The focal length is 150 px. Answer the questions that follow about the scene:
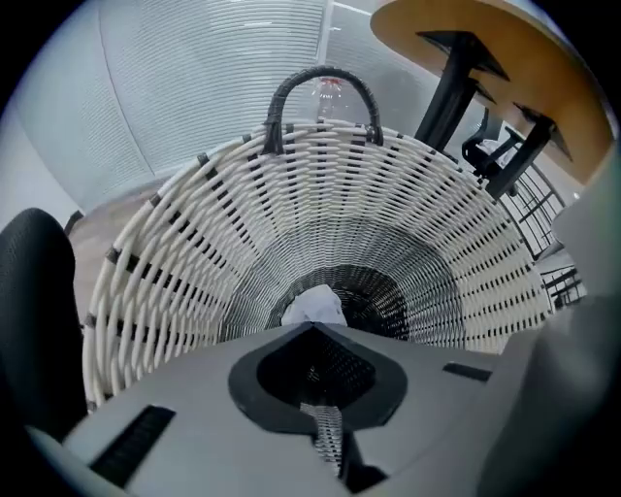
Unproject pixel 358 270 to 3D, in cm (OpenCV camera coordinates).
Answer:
(11.9, 5.3, 36.2)

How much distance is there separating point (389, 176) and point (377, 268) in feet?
0.780

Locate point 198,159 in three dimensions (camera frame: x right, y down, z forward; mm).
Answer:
(-89, -71, 87)

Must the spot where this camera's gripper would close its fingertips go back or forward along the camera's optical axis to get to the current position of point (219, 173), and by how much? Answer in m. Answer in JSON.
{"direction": "back", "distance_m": 0.021}

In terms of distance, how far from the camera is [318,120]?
0.114 meters

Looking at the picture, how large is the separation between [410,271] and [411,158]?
0.248 metres

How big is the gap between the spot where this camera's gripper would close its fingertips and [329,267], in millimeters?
225

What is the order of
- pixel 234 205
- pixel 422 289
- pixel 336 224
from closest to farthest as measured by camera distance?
pixel 234 205 → pixel 336 224 → pixel 422 289

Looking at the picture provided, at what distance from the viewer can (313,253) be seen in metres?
0.278

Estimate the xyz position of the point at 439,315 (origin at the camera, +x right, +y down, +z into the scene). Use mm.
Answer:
(263, 137, 231)

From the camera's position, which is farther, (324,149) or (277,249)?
(277,249)

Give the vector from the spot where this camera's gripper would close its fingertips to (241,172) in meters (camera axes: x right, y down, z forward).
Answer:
(-0.070, -0.121, 0.001)

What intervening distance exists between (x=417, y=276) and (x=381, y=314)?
0.183 meters

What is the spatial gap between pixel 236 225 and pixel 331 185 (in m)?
0.123

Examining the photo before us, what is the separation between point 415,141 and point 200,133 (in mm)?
1026

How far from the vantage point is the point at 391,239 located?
0.871 feet

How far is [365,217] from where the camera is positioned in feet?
0.773

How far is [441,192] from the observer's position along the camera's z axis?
159mm

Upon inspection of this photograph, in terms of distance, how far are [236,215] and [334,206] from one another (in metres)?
0.137

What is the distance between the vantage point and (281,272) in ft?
0.826

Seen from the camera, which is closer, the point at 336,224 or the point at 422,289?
the point at 336,224

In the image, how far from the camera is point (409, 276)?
30.4cm

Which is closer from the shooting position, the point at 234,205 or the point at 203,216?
the point at 203,216

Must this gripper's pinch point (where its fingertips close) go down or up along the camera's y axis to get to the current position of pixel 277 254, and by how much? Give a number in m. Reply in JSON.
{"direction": "up", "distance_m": 0.046}

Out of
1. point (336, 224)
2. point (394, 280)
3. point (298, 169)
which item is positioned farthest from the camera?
point (394, 280)

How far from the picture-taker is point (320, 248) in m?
0.275

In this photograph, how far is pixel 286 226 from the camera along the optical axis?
0.661 ft
